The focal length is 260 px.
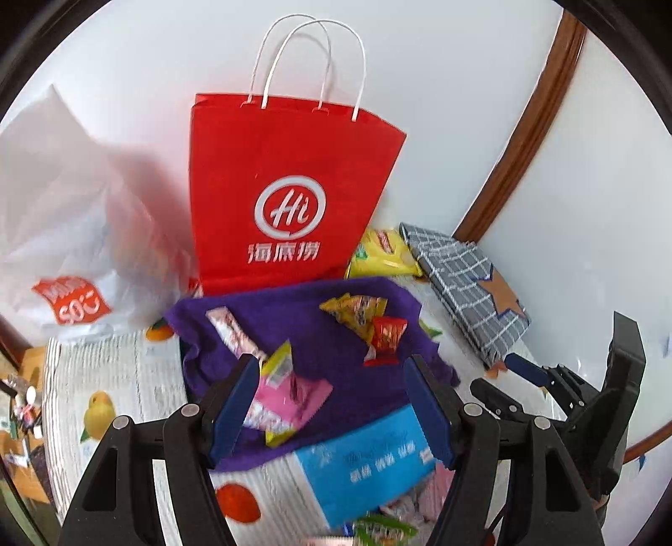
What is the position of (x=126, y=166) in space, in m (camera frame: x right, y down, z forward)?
(-0.260, -0.159, 0.220)

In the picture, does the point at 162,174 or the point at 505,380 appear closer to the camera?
the point at 162,174

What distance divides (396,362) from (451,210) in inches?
18.06

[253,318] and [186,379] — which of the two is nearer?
[186,379]

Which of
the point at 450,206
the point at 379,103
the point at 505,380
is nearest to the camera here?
the point at 379,103

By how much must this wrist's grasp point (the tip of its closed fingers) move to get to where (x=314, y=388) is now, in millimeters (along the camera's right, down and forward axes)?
(-19, 79, 160)

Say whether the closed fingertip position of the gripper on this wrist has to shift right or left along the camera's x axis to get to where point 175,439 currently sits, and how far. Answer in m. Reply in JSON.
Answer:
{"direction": "left", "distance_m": 0.045}

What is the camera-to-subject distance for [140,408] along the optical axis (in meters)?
0.218

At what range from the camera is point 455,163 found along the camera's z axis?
0.470 metres

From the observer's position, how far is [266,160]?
0.732 feet

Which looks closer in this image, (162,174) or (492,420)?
(492,420)

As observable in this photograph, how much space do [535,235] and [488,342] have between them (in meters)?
0.342

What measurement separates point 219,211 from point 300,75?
201mm

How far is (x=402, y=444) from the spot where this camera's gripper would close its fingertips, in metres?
0.170

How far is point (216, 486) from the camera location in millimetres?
193

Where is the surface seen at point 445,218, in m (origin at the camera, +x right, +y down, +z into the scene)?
(0.305, -0.196, 0.623)

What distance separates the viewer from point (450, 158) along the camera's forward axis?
45.2 centimetres

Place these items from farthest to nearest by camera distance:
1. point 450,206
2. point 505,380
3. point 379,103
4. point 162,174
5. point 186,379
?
point 450,206
point 505,380
point 379,103
point 162,174
point 186,379

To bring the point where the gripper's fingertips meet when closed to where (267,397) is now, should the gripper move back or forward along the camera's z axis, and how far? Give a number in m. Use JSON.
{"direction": "forward", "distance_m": 0.092}

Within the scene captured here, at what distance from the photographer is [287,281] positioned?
370 mm

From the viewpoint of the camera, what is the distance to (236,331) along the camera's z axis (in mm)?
295

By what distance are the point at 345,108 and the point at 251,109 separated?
17.0cm

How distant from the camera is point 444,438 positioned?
0.219 feet

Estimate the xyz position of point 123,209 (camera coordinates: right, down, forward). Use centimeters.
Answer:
(-20.6, -8.2, 18.5)

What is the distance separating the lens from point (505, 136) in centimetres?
43.9

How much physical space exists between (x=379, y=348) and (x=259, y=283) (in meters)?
0.187
